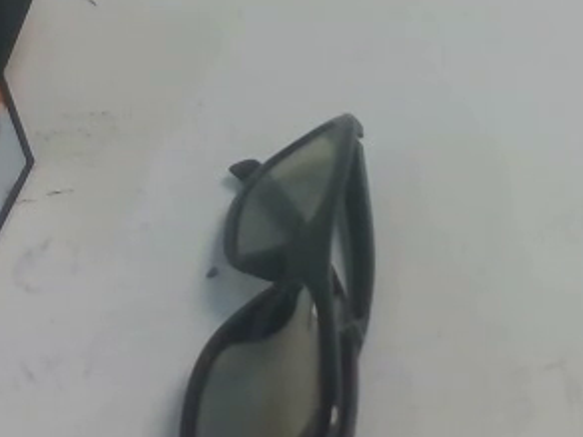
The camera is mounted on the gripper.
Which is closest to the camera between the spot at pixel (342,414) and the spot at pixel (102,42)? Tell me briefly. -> The closer one is the spot at pixel (342,414).
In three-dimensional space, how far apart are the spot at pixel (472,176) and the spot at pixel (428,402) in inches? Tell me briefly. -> ~3.4 inches
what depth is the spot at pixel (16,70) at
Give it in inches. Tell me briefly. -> About 17.5 inches from the camera.
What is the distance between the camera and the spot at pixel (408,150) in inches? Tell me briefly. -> Around 14.5 inches.
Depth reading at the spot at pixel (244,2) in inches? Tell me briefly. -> The spot at pixel (244,2) sits about 18.0 inches away.
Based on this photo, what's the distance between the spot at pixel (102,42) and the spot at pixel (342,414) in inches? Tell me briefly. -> Somewhere around 8.9 inches.
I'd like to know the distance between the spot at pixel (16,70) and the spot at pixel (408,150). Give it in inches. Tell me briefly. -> Approximately 6.3 inches.
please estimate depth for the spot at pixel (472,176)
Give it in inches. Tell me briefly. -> I'd say 13.8 inches.
